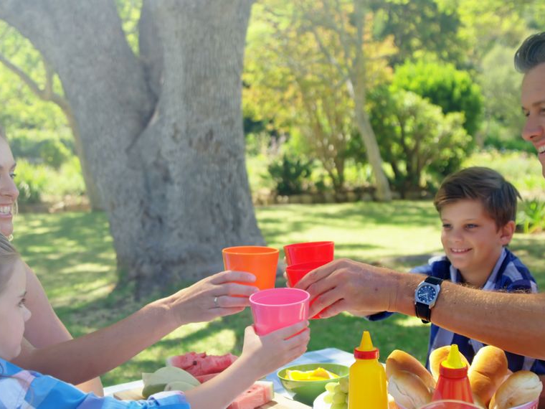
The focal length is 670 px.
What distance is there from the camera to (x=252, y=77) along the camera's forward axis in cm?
1932

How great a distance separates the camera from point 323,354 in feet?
11.0

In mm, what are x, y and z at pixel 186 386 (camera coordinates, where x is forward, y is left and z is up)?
(2263, 290, -612)

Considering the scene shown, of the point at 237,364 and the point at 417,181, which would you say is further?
the point at 417,181

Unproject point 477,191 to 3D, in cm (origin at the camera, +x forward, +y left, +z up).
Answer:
(326, -101, 6)

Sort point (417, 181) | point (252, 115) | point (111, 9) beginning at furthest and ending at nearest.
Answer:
1. point (252, 115)
2. point (417, 181)
3. point (111, 9)

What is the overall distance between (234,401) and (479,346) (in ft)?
3.92

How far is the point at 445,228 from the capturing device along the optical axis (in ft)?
11.0

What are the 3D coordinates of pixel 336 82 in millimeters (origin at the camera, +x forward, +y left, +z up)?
(18384, -1771, 3351)

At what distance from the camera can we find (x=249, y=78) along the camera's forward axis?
63.6ft

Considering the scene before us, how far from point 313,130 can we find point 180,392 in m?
16.5

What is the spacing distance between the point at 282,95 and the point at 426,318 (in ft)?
57.2

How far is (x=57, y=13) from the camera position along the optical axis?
7.40 metres

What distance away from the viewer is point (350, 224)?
44.4 ft

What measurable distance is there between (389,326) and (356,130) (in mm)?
11775

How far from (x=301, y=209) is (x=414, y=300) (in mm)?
14156

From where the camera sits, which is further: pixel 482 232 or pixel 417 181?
pixel 417 181

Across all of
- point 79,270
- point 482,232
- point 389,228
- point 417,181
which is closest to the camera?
point 482,232

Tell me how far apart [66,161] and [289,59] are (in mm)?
10032

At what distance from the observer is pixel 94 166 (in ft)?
26.0

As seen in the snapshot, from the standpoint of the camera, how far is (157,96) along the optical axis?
8.07 m

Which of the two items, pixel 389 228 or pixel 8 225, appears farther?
pixel 389 228

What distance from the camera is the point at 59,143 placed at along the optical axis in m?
24.5
